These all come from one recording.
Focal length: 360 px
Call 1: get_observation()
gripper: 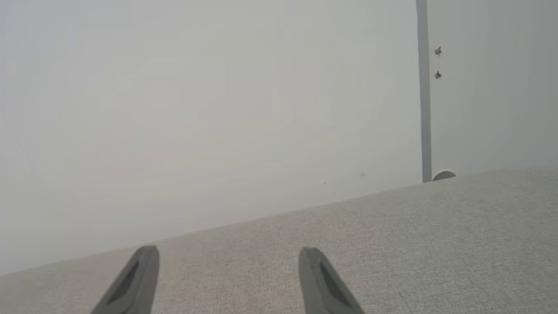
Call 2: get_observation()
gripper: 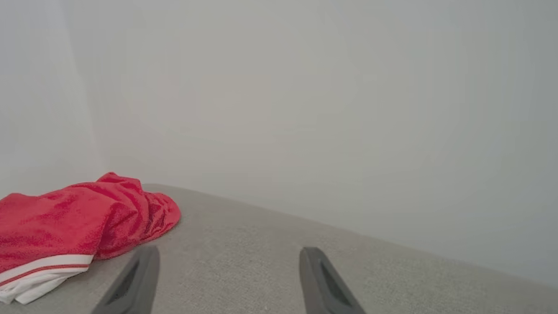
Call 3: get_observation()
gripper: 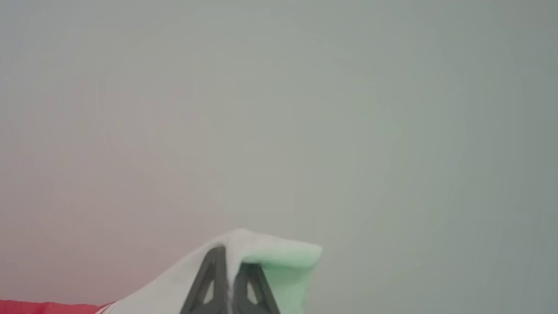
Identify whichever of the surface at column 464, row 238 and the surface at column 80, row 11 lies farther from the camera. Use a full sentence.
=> Measured from the camera, the farther of the surface at column 464, row 238 and the surface at column 80, row 11 is the surface at column 464, row 238.
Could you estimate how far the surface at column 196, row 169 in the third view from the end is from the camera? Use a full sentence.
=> The distance from the camera to the surface at column 196, row 169 in the third view from the end is 621 mm.
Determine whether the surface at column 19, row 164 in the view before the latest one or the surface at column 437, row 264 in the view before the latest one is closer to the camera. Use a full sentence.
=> When the surface at column 19, row 164 in the view before the latest one and the surface at column 437, row 264 in the view before the latest one are compared by distance to the camera, the closer is the surface at column 437, row 264 in the view before the latest one.
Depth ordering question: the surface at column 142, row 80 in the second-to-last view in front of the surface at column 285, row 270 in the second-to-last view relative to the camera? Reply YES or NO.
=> NO.
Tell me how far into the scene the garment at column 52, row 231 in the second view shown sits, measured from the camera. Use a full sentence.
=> The picture puts the garment at column 52, row 231 in the second view shown at a depth of 337 mm.
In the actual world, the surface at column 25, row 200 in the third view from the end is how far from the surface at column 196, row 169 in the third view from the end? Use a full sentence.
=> The real-world distance between the surface at column 25, row 200 in the third view from the end and the surface at column 196, row 169 in the third view from the end is approximately 332 mm.
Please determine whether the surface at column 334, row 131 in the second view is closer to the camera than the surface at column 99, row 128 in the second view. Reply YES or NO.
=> YES.
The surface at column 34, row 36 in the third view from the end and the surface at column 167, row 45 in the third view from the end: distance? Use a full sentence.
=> The surface at column 34, row 36 in the third view from the end and the surface at column 167, row 45 in the third view from the end sit about 209 mm from each other.
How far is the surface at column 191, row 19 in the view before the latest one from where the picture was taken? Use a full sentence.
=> The surface at column 191, row 19 in the view before the latest one is at a depth of 640 mm.
